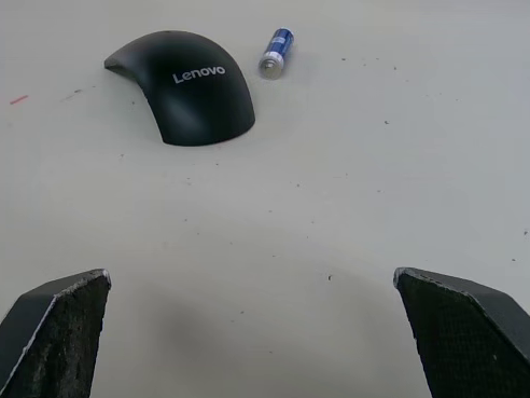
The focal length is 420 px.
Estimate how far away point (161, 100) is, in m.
0.210
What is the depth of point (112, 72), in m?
0.263
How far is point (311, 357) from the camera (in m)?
0.127
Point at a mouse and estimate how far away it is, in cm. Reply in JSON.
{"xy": [192, 81], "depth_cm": 20.9}
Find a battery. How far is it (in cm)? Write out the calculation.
Location: (273, 59)
Endpoints: (267, 78), (284, 28)
Apparent size = √((284 - 267)² + (78 - 28)²) = 53 px
Real size ≈ 2.9 cm
Depth = focal length × real size / apparent size = 420 × 2.9 / 53 = 23.0 cm
